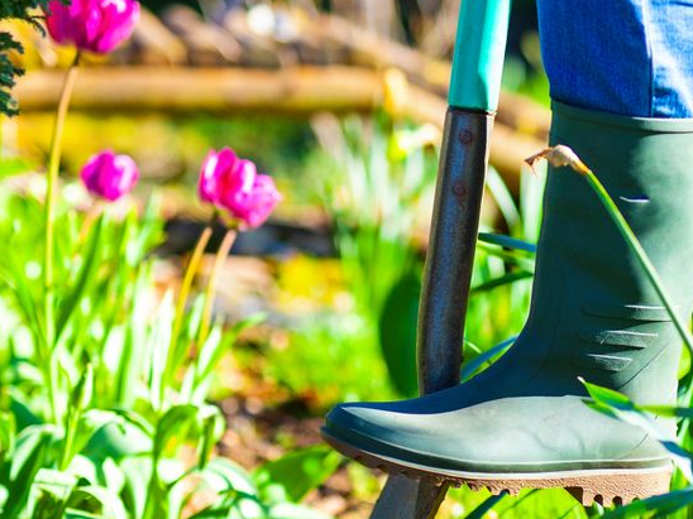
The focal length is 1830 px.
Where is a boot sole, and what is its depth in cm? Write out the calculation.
Location: (511, 484)
Edge pixels: (326, 442), (667, 490)
Size in pixels = sqrt((667 - 326)^2 + (490 - 442)^2) = 344 px
True size: about 28.4 cm
Distance = focal length * true size / size in pixels = 1830 * 28.4 / 344 = 151.1 cm
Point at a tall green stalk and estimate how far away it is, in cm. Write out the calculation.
Location: (48, 241)
Edge pixels: (48, 419), (77, 53)
Size in pixels = sqrt((77 - 48)^2 + (419 - 53)^2) = 367 px
True size: about 37.1 cm
Distance = focal length * true size / size in pixels = 1830 * 37.1 / 367 = 185.0 cm
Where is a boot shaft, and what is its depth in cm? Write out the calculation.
Location: (603, 264)
Edge pixels: (581, 390), (659, 121)
Size in pixels = sqrt((659 - 581)^2 + (390 - 121)^2) = 280 px
True size: about 23.1 cm
Distance = focal length * true size / size in pixels = 1830 * 23.1 / 280 = 151.0 cm
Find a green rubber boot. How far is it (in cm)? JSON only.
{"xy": [573, 328], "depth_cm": 152.0}
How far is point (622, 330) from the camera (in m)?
1.512
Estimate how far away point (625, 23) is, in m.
1.457
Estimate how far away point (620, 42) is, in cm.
146.2
